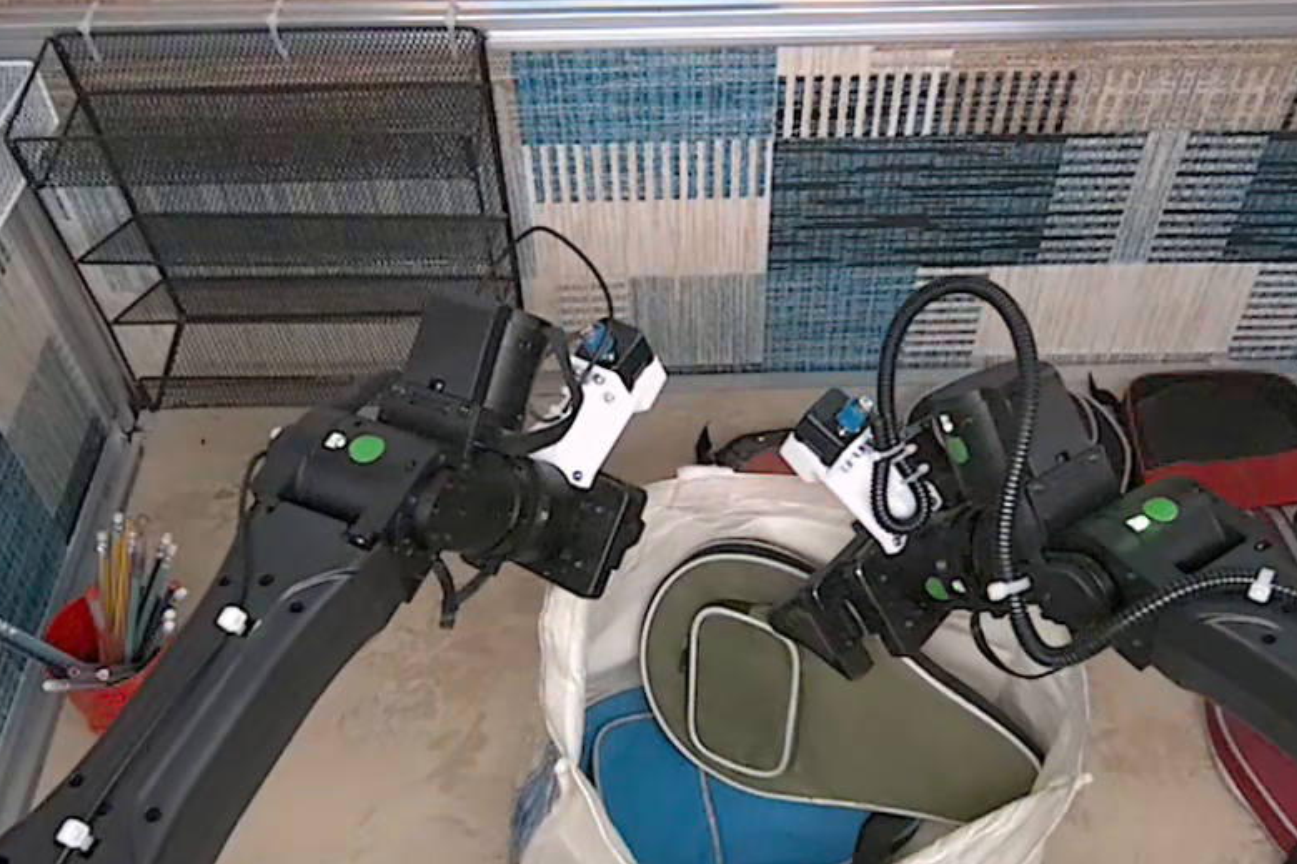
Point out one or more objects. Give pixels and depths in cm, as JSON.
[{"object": "black wire mesh shelf", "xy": [195, 158], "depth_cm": 107.5}]
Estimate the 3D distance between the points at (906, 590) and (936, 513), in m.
0.046
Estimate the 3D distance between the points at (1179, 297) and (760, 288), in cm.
40.4
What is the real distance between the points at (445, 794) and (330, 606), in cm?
48.1
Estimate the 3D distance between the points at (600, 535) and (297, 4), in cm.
53.4
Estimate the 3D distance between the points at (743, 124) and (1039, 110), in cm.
24.8
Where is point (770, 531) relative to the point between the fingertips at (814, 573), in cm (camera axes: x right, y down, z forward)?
-2.6, -2.6, 3.9
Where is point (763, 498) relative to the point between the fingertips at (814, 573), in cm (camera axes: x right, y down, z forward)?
-3.3, -4.8, 0.2
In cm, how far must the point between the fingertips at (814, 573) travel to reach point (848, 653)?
10.5
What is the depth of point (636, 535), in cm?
77.9
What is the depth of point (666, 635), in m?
0.874
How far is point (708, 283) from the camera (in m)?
1.194
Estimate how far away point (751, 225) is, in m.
1.141
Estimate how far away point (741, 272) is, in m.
1.178
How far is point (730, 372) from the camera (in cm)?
126.3
